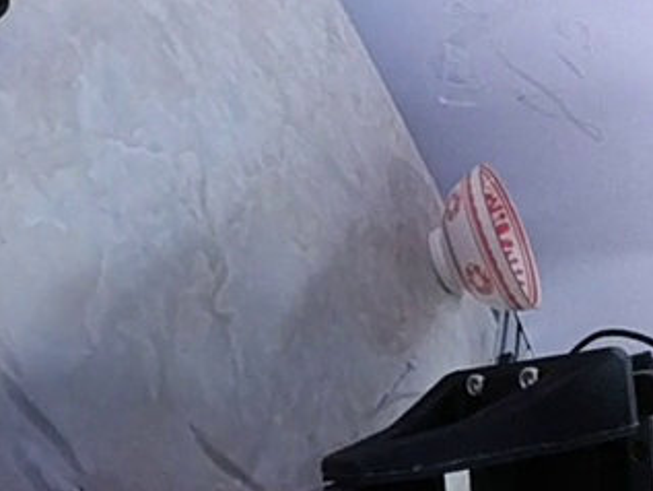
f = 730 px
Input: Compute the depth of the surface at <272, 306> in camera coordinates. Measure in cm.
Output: 30.3
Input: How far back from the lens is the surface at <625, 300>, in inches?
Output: 27.6
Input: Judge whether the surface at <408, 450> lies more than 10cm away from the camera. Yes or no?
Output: Yes
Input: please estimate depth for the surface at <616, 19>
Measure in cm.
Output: 61.1
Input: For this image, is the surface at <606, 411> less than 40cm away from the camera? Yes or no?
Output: Yes
